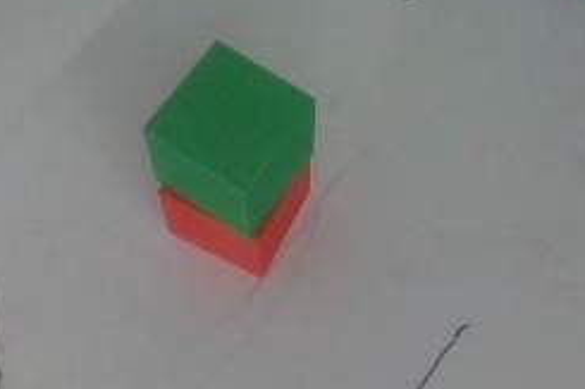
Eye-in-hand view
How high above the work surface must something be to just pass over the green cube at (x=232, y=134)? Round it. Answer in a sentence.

It reaches 5 inches.

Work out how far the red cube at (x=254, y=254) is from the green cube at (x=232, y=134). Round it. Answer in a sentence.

I'd say 3 inches.

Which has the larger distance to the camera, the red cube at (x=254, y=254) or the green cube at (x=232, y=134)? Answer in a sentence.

The red cube is deeper.

